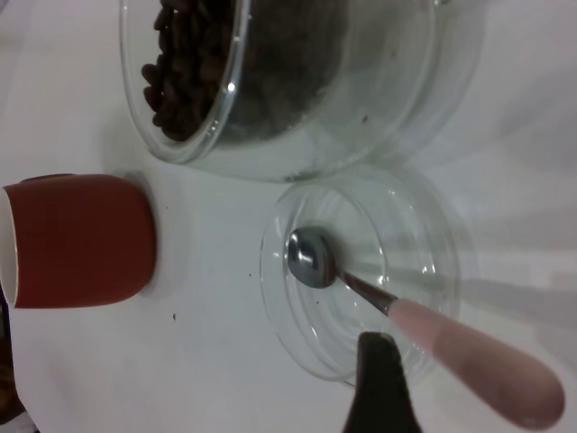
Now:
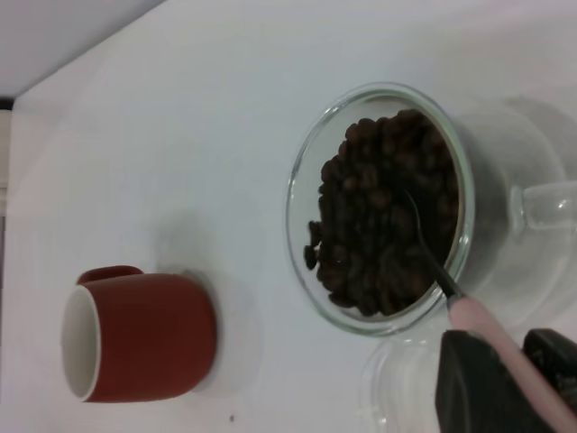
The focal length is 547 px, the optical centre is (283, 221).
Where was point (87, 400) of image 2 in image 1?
[16, 305]
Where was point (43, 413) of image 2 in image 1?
[42, 342]
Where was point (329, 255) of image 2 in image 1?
[164, 86]
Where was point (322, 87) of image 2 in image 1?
out of view
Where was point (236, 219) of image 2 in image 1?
hidden
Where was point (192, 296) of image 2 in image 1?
[125, 196]
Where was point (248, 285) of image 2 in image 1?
[175, 177]
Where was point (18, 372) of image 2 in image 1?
hidden
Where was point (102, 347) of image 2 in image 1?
[18, 249]
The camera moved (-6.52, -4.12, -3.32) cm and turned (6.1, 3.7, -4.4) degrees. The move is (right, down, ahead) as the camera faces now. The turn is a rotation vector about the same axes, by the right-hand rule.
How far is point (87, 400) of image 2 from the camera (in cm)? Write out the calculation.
Same point in image 1: (16, 305)
Lens distortion: small
Corrected for the turn = (16, 305) rotated by (-6.1, -3.7, 4.4) degrees = (-44, 346)
Disparity in x = -44 − 87 = -131 px
Pixels from centre = -44 − 283 = -327 px
Depth = (focal length × move right − pixels from centre × move ahead) ÷ disparity = (547 × (-6.52) − (-327) × (-3.32)) ÷ (-131) = (-3566.44 − 1085.64) ÷ (-131) = -4652.08 ÷ (-131) = 35.5 cm
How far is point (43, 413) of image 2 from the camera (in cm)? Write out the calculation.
Same point in image 1: (42, 342)
Lens distortion: small
Corrected for the turn = (42, 342) rotated by (-6.1, -3.7, 4.4) degrees = (-21, 388)
Disparity in x = -21 − 43 = -64 px
Pixels from centre = -21 − 283 = -304 px
Depth = (focal length × move right − pixels from centre × move ahead) ÷ disparity = (547 × (-6.52) − (-304) × (-3.32)) ÷ (-64) = (-3566.44 − 1009.28) ÷ (-64) = -4575.72 ÷ (-64) = 71.5 cm
